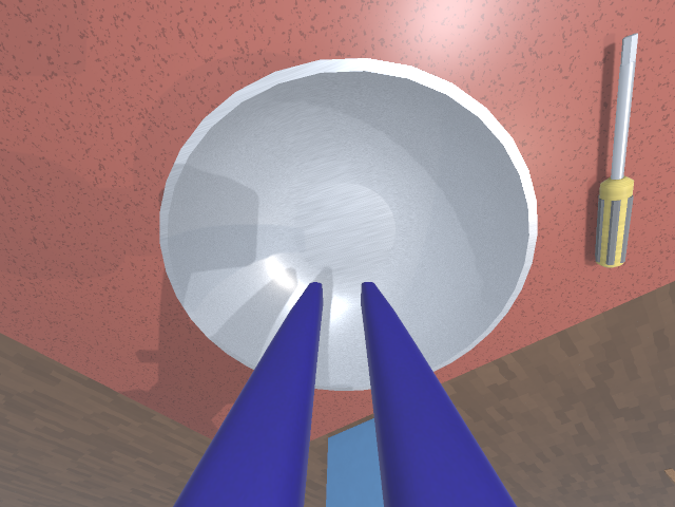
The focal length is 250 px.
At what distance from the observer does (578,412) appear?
1506 mm

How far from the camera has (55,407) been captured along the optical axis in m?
1.51

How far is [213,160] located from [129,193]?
0.274 ft

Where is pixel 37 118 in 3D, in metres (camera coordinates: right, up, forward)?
(-0.150, 0.067, 0.125)

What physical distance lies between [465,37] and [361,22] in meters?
0.05

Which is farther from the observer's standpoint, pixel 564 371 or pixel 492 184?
pixel 564 371

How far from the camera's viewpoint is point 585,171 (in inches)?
5.36

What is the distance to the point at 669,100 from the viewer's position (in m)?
0.12

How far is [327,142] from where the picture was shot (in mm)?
118

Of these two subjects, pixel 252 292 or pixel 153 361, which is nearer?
pixel 252 292

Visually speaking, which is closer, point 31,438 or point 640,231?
point 640,231

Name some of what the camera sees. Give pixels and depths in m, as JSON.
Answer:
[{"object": "bowl", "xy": [348, 213], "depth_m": 0.144}, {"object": "screwdriver", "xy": [618, 184], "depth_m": 0.129}]

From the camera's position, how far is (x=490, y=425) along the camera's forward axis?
5.171ft

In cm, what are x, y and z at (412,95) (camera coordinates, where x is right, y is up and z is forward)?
(2.6, 5.3, 8.5)

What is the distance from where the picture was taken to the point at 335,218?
145 millimetres

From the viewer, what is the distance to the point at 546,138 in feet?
0.42

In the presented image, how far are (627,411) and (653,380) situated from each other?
286 millimetres

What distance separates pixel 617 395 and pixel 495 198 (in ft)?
7.14
